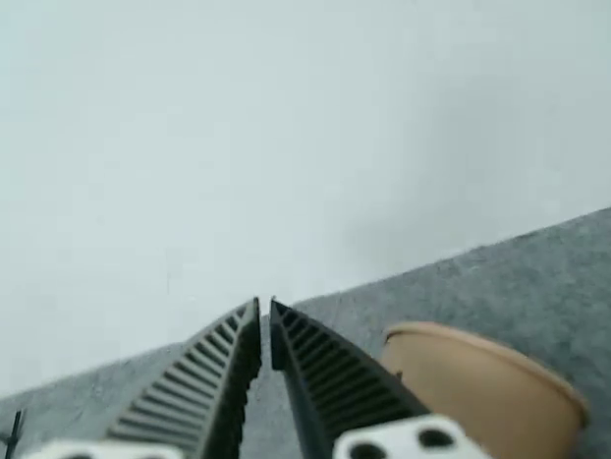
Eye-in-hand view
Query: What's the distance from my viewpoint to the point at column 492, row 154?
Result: 27 cm or so.
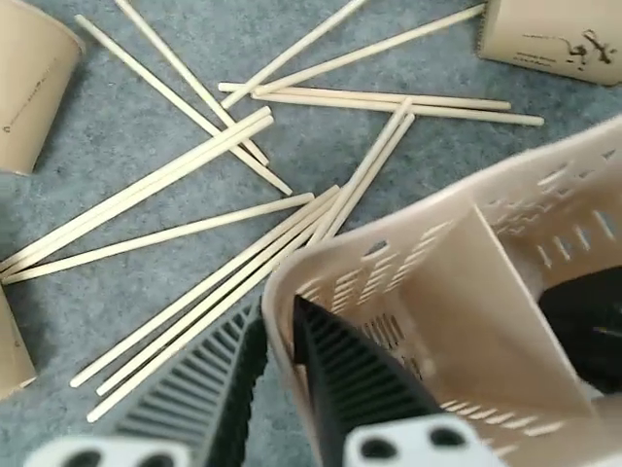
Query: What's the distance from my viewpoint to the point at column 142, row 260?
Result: 26 cm or so.
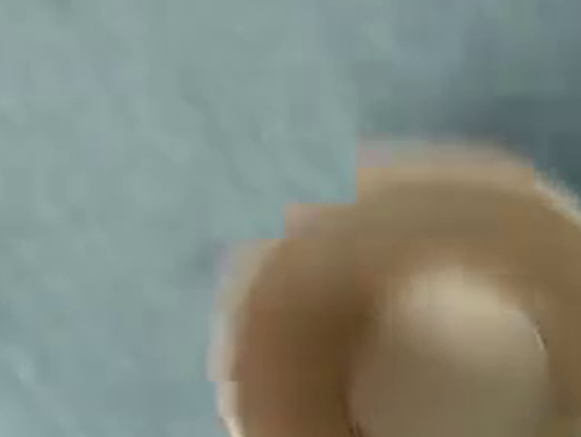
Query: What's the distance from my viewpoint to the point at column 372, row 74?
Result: 27 cm or so.
